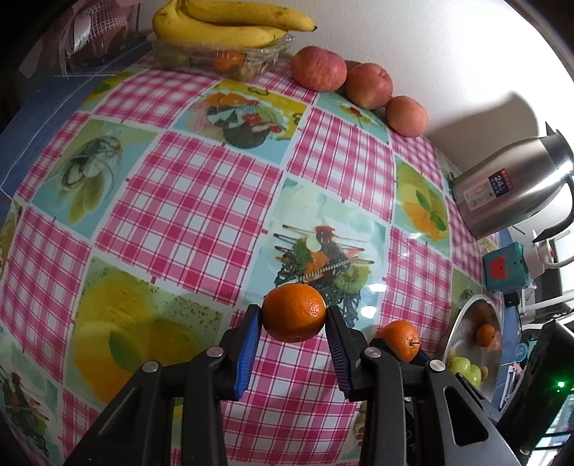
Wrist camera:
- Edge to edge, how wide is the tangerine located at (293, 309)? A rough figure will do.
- roughly 3 centimeters
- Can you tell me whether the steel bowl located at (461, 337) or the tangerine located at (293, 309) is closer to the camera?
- the tangerine
